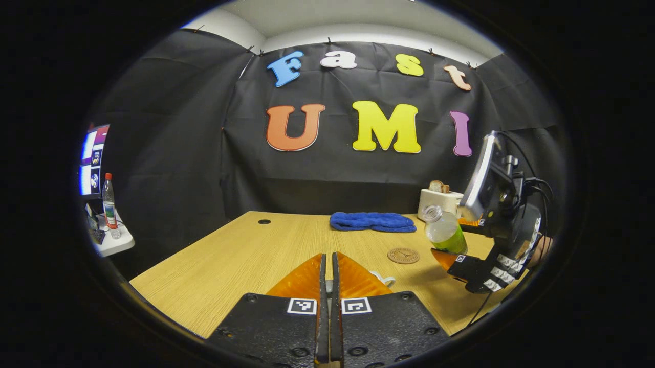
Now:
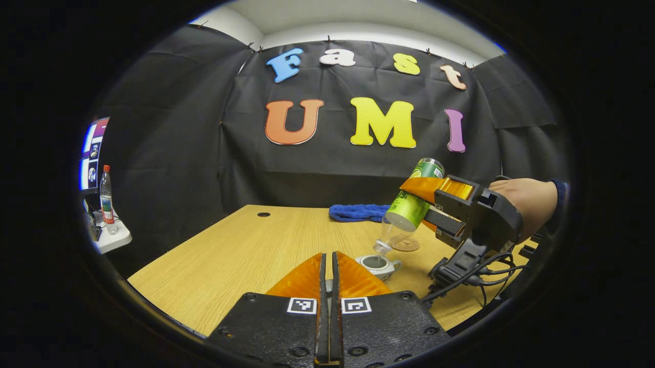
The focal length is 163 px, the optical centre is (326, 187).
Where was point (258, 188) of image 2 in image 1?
[260, 195]
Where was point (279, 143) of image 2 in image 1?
[280, 149]
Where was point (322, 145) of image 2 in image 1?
[324, 151]
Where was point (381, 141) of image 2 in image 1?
[385, 146]
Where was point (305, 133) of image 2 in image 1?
[306, 139]
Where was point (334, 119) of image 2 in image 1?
[336, 124]
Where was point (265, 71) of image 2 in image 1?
[266, 76]
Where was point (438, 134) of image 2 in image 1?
[443, 137]
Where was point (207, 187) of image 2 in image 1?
[210, 193]
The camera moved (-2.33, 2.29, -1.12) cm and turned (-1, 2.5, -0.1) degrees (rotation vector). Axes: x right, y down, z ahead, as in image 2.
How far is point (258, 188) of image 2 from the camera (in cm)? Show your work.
Same point in image 1: (260, 195)
Lens distortion: small
With the camera's turn undone = (260, 195) rotated by (1, -2.5, 0.1) degrees = (252, 192)
Parallax in x = 252 - 258 = -6 px, too small to triangulate
Depth by eye ≈ 77.8 cm
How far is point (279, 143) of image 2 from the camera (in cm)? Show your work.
Same point in image 1: (280, 149)
Lens distortion: too large to triangulate
Depth by eye ≈ 75.7 cm
